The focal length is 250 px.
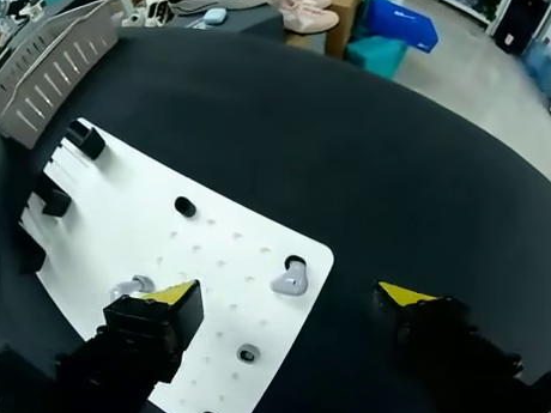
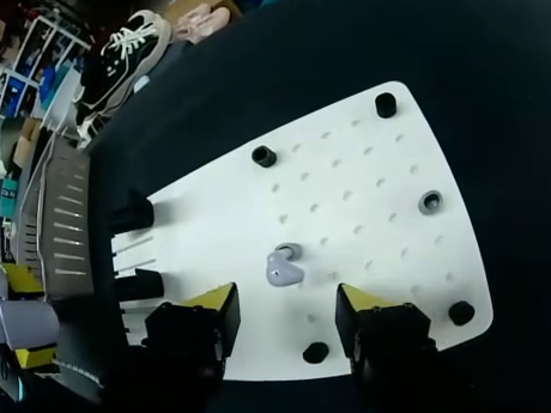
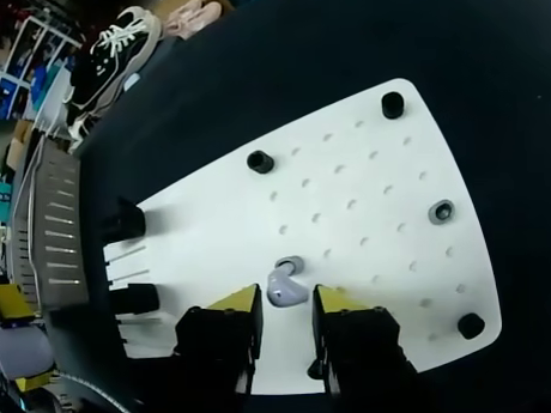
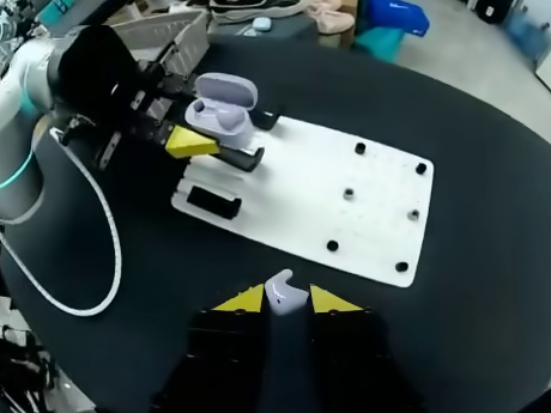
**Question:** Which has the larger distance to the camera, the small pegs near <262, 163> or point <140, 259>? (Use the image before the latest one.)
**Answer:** Of the small pegs near <262, 163> and point <140, 259>, the more remote from the camera is point <140, 259>.

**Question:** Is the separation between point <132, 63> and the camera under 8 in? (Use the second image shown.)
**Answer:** No.

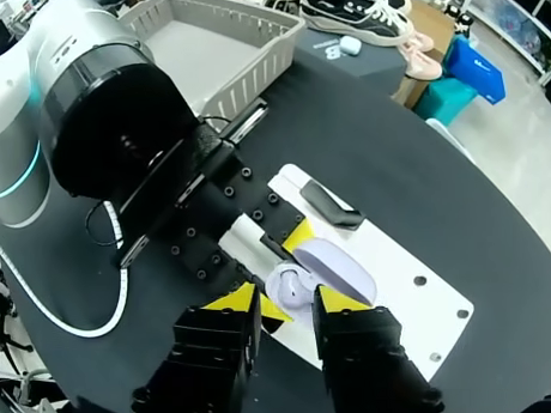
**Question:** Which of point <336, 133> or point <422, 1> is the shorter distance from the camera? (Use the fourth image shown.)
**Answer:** Comparing how far point <336, 133> and point <422, 1> are from the camera, the nearer is point <336, 133>.

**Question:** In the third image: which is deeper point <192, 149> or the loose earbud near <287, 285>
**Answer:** Between point <192, 149> and the loose earbud near <287, 285>, the object deeper in the scene is point <192, 149>.

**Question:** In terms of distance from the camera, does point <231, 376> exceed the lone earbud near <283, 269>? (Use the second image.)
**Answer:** Yes.

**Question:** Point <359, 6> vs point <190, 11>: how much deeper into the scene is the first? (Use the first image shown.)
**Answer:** How much farther point <359, 6> is than point <190, 11> from the camera: 14.8 in.

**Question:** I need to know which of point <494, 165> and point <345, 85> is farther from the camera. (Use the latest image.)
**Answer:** Between point <494, 165> and point <345, 85>, the object deeper in the scene is point <494, 165>.

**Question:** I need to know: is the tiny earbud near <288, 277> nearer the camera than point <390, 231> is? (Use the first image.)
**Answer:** Yes.

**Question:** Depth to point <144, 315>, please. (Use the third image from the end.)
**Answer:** The depth of point <144, 315> is 7.1 in.

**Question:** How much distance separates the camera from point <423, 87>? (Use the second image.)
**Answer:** The depth of point <423, 87> is 5.1 in.

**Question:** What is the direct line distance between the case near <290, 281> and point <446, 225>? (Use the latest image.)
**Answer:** The case near <290, 281> and point <446, 225> are 9.7 in apart.

